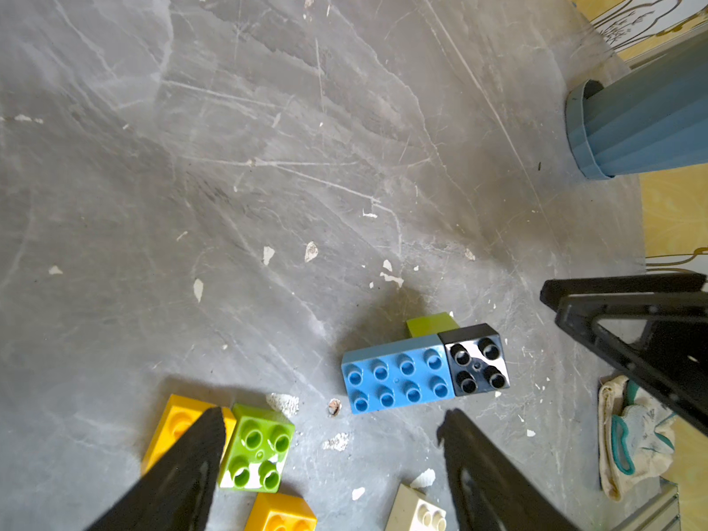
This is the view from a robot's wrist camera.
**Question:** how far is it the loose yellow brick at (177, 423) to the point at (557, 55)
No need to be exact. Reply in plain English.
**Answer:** The distance separating the loose yellow brick at (177, 423) and the point at (557, 55) is roughly 23 in.

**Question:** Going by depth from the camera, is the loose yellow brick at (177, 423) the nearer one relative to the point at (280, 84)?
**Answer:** yes

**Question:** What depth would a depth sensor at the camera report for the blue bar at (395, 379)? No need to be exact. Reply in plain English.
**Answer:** The z-distance from the camera to the blue bar at (395, 379) is 7 in.

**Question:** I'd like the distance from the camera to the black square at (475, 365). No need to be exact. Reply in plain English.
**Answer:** Looking through the camera, the black square at (475, 365) is about 7 in away.

